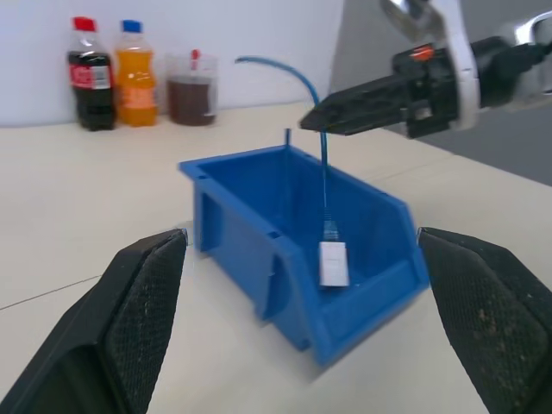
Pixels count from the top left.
Locate the tiny white boxy plastic coupler and estimate the distance from the camera (cm). Answer: (334, 262), 26.8 cm
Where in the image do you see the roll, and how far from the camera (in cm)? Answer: no roll visible
Distance of point (203, 247) from the lens in cm? Just the number. Answer: 29.4
